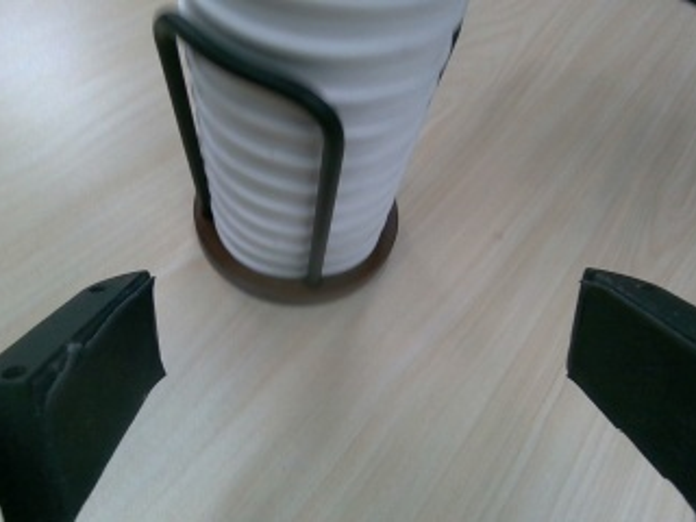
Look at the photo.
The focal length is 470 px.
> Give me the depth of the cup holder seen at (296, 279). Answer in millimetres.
226 mm
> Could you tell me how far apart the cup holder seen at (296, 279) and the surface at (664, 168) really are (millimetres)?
288 mm
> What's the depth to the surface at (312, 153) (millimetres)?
150 mm
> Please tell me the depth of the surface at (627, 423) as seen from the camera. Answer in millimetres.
82 mm
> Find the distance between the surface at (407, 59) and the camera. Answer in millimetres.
132 mm
